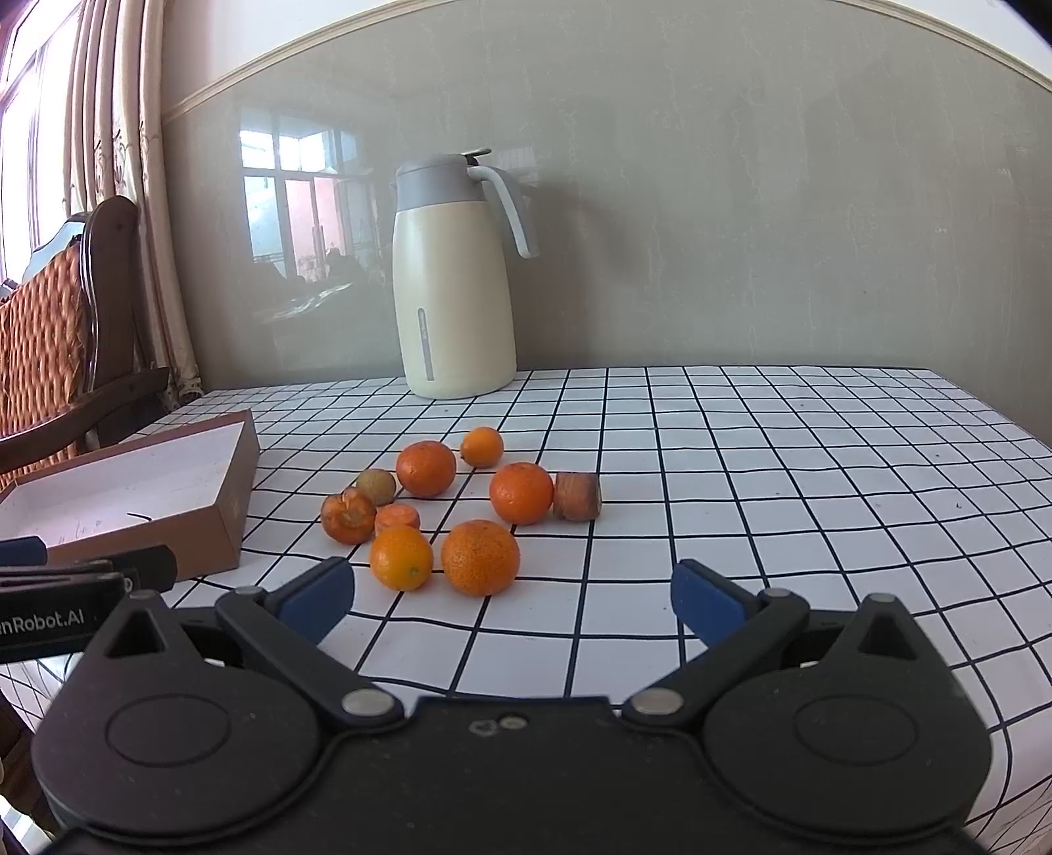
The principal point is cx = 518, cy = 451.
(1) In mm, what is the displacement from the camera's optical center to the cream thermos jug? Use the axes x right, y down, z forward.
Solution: (-67, -178, 493)
